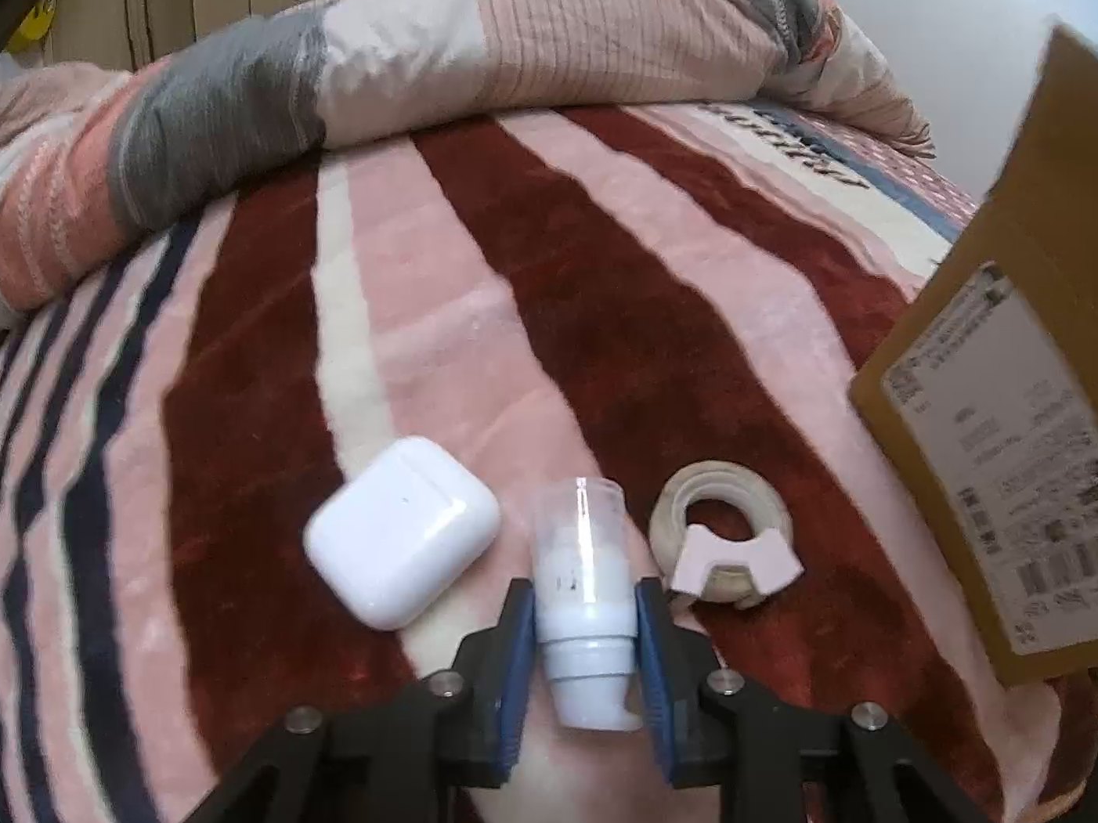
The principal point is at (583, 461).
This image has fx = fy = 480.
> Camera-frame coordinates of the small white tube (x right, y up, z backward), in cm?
[0.0, -2.8, -11.0]
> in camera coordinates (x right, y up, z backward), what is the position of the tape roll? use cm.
[3.8, -0.4, -14.4]
